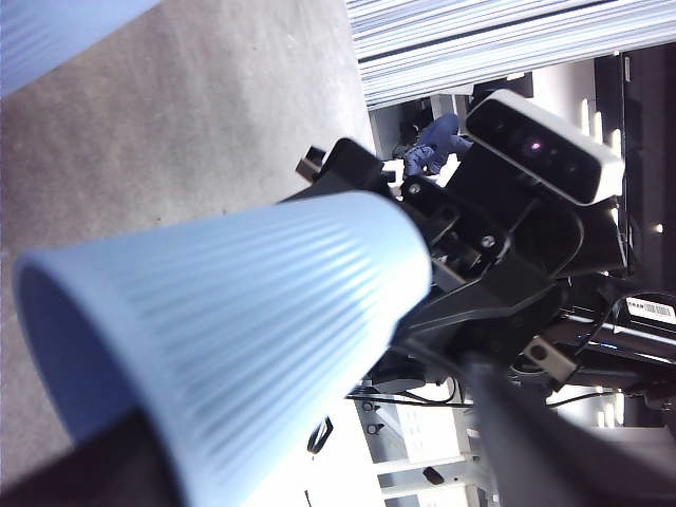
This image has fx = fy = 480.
What is the distance between the camera and the cup at column 243, row 337? Tell me briefly.
Maybe 0.100 meters.
How much further away from here is the point at column 651, row 393 than the point at column 42, row 438? Tell me briefly.
Close to 0.091 meters.
Tell me the distance from the camera to the point at column 47, row 24. Tell me briefly.
Roughly 0.124 meters.
What distance separates the point at column 543, row 410 from the camera? Tell me briefly.
Roughly 0.091 meters from the viewpoint.
How far is the cup at column 243, row 337 located from the point at column 42, row 438? Tell me briefly.
Somewhere around 0.204 meters.
Need depth of the point at column 599, row 146 from the camera. Answer in a sentence.
The point at column 599, row 146 sits about 0.205 meters away.
